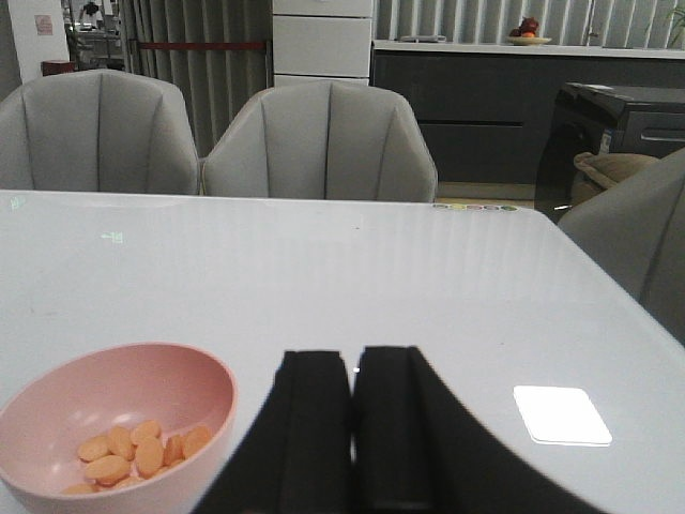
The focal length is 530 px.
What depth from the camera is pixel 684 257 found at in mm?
721

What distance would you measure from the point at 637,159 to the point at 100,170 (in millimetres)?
1436

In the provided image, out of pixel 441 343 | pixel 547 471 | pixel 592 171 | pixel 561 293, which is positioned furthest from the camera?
pixel 592 171

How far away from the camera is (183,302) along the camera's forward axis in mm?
548

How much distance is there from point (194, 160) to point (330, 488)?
1.06 m

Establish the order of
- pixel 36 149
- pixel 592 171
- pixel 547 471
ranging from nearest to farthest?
pixel 547 471 → pixel 36 149 → pixel 592 171

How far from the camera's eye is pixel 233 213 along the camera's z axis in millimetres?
809

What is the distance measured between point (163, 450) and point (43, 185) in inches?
38.94

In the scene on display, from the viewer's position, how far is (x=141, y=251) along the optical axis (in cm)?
66.8

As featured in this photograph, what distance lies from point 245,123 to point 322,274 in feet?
1.98

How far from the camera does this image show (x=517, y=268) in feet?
2.14

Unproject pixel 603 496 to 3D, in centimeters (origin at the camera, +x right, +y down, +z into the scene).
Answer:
(16.7, 15.9, 33.6)

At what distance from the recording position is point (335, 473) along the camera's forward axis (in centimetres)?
7.8

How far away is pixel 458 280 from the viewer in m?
0.62

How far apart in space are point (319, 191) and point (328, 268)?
0.56m

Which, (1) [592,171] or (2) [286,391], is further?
(1) [592,171]

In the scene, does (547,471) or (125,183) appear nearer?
(547,471)

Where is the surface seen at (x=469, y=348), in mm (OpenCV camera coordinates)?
(119, 95, 486)

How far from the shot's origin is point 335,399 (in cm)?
9.9

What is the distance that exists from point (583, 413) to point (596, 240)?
0.43 metres

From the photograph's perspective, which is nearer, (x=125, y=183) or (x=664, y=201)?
(x=664, y=201)

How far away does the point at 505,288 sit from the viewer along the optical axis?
1.974 feet

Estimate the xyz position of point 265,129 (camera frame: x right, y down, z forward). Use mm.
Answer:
(-158, -249, 1138)
